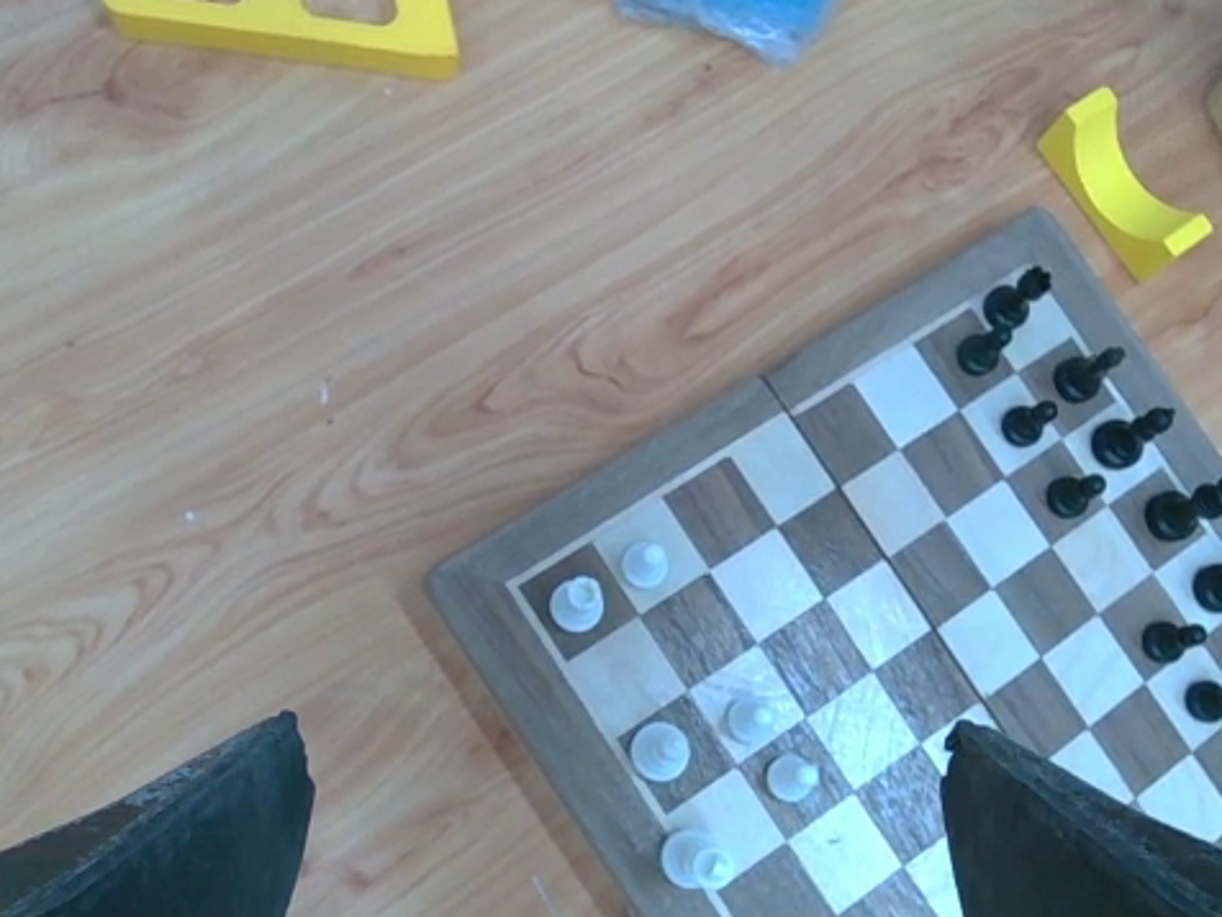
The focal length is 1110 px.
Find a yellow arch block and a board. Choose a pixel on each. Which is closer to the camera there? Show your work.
Yellow arch block: at (1148, 229), depth ≈ 45.6 cm
Board: at (884, 597), depth ≈ 39.9 cm
Comparison: 39.9 < 45.6
Closer to the camera: board
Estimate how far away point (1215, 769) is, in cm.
40.9
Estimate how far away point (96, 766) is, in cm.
37.1
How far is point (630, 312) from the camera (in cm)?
42.9
